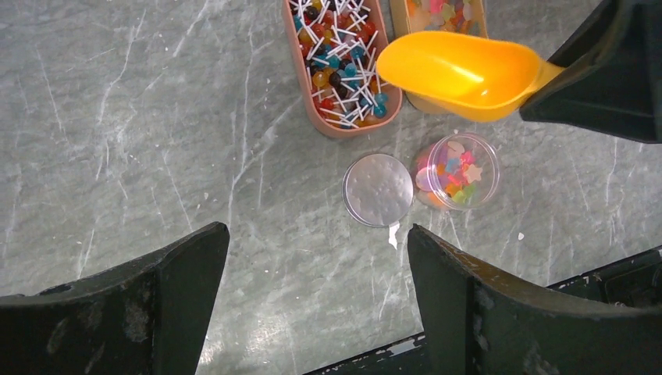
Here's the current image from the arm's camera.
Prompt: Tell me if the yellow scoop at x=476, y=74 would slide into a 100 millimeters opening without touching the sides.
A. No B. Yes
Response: B

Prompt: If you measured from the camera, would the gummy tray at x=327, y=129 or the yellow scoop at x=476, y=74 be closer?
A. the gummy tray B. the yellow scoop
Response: B

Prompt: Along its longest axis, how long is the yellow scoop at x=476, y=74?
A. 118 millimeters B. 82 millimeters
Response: A

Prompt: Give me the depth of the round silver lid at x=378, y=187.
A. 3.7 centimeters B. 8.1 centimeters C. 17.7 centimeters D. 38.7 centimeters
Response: D

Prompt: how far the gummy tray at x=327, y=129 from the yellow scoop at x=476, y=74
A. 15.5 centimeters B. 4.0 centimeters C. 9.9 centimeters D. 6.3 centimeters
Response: A

